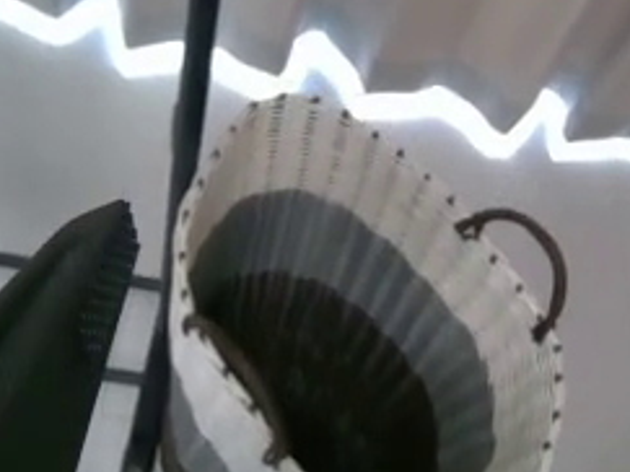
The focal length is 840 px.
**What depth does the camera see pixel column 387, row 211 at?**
Looks like 0.972 m.

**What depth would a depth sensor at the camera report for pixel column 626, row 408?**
Maybe 1.286 m.

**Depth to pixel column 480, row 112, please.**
1.414 m from the camera.

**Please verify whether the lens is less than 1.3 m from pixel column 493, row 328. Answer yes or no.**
Yes

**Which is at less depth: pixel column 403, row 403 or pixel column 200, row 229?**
pixel column 200, row 229

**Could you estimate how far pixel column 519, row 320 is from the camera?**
0.858 m, roughly.

